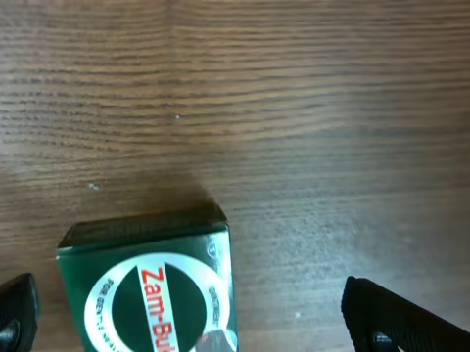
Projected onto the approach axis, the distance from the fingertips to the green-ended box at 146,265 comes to 1.9 cm.
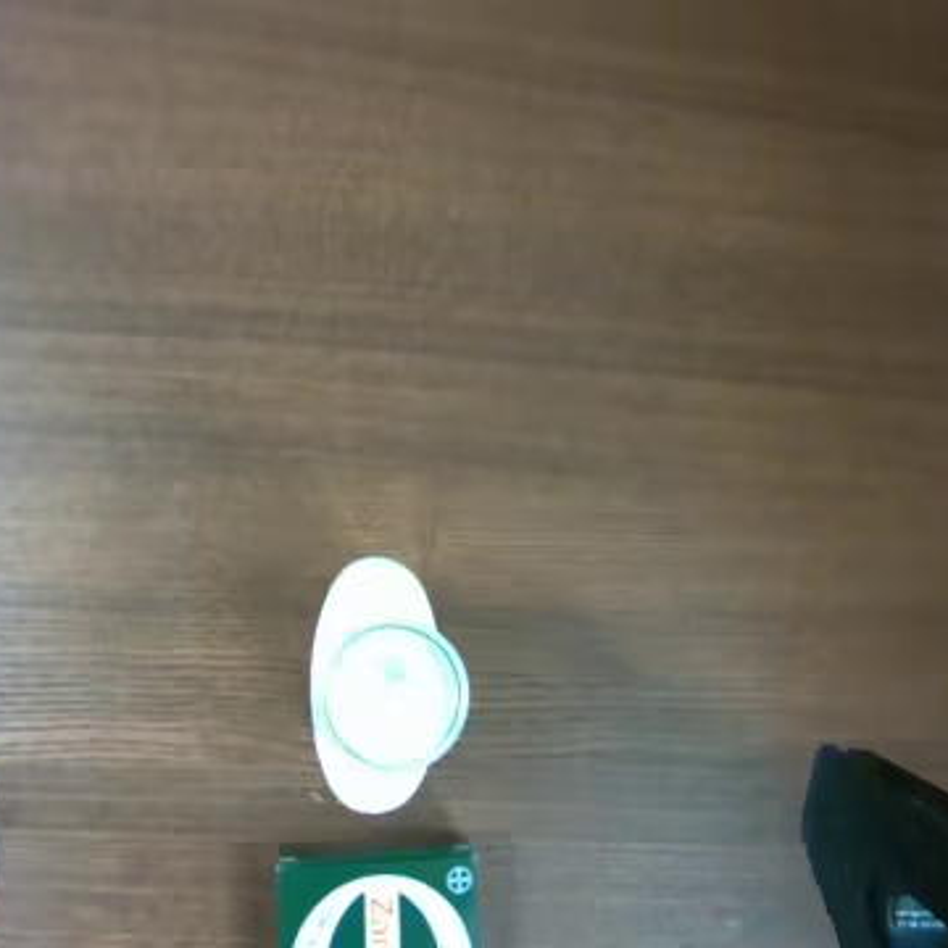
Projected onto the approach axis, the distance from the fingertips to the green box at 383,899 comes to 11.3 cm.
